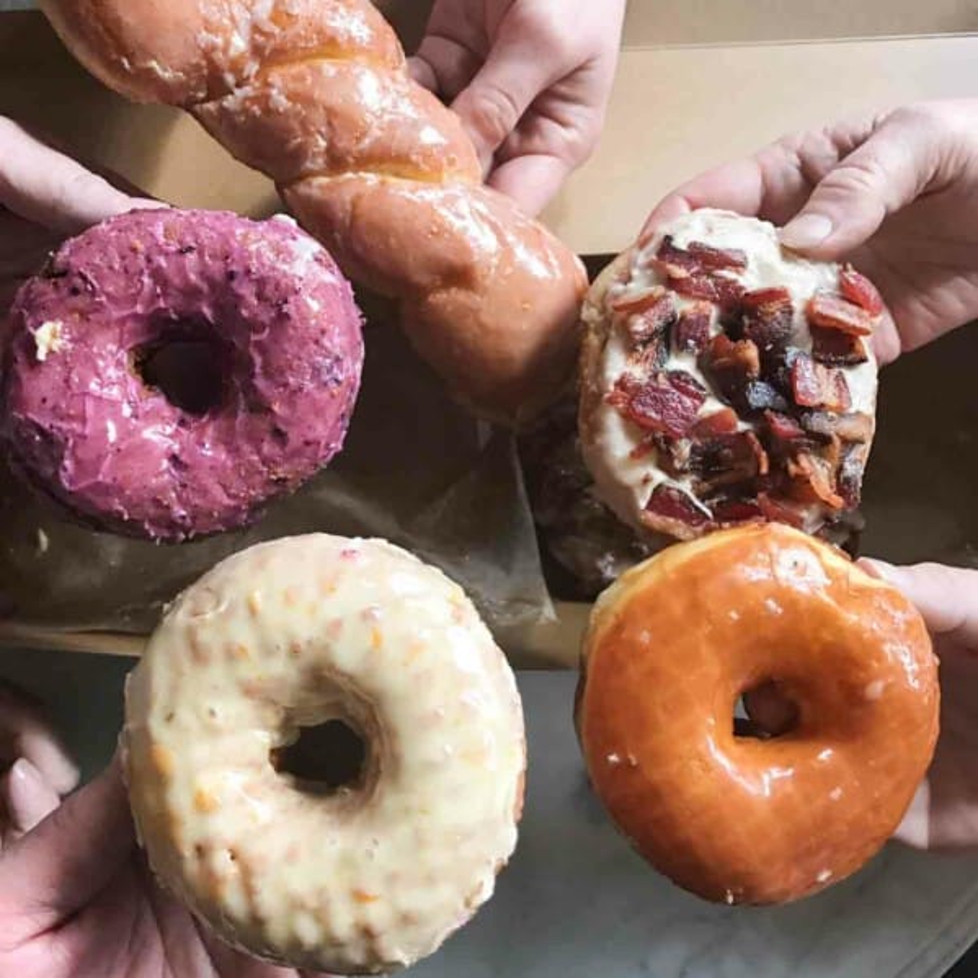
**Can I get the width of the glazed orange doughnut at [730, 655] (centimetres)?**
about 8.8 centimetres

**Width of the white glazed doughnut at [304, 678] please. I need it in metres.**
about 0.103 metres

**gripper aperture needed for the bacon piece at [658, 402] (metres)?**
about 0.015 metres

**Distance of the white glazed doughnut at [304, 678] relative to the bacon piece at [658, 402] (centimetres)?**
about 11.5 centimetres

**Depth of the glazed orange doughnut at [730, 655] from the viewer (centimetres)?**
about 46.5 centimetres

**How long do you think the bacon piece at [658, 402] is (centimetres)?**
about 2.3 centimetres

